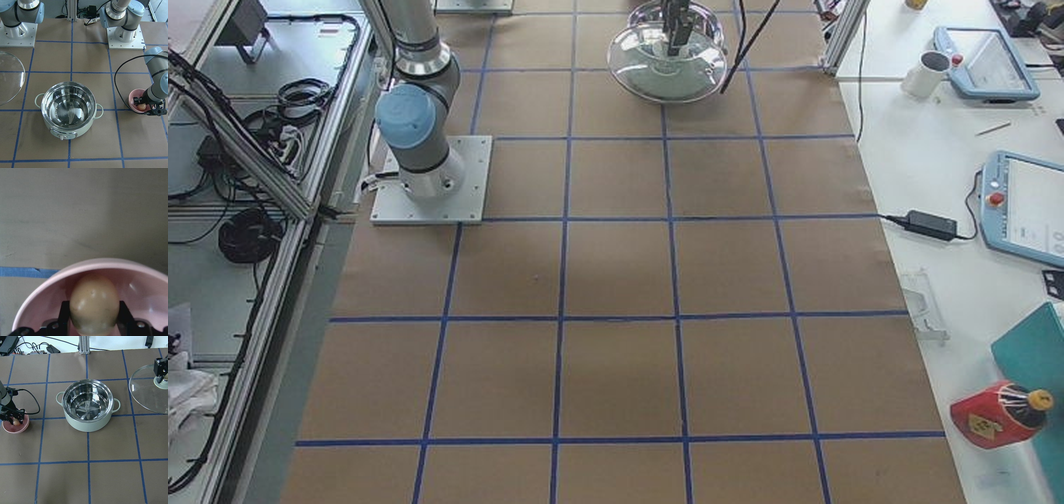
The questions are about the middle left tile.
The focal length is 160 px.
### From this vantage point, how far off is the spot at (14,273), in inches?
The depth is 6.2 in.

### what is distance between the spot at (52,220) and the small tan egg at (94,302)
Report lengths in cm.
Best guess: 7.7 cm.

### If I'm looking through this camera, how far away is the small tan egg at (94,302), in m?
Around 0.122 m.

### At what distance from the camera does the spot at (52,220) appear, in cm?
It's 14.0 cm away.

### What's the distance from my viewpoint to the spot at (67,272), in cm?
Around 11.7 cm.

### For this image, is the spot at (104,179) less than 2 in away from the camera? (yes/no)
No.

